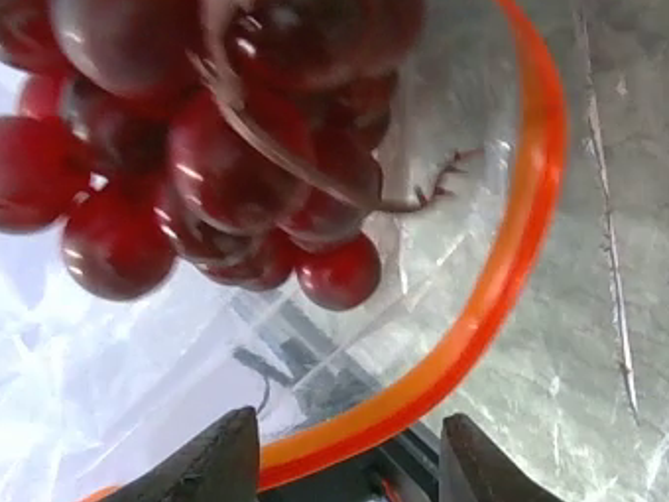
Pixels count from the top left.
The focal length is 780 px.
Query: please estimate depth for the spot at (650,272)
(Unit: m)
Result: 0.15 meters.
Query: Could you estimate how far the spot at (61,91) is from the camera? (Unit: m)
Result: 0.14 meters.
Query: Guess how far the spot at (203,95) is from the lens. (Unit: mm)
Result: 128 millimeters.
